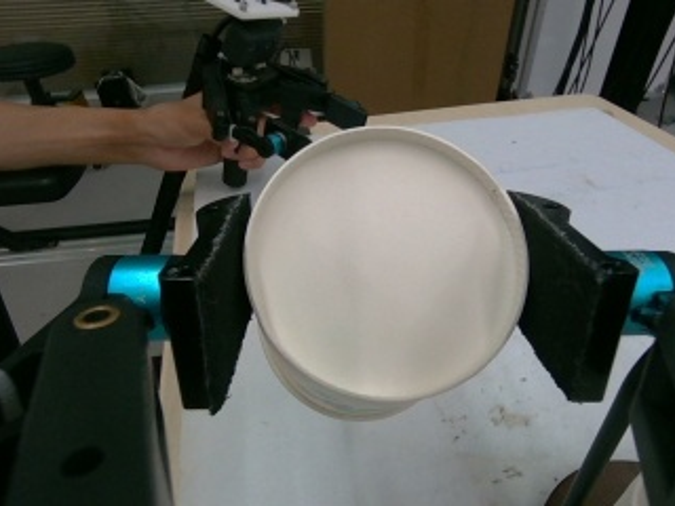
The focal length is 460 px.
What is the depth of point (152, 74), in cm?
263.2
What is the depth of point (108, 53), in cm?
250.1
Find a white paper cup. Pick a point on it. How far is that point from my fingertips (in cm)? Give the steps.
Where the fingertips would meet: at (377, 279), depth ≈ 11.2 cm
White paper cup: at (384, 266), depth ≈ 9.3 cm
Forward = object depth - fingertip depth = 9.3 - 11.2 = -1.9 cm
Right of the fingertips ≈ 0.0 cm
Down from the fingertips ≈ -0.4 cm
Total distance = √(forward² + right² + down²) = √((-1.9)² + 0.0² + (-0.4)²) = 1.9 cm
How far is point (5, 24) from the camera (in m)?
2.287
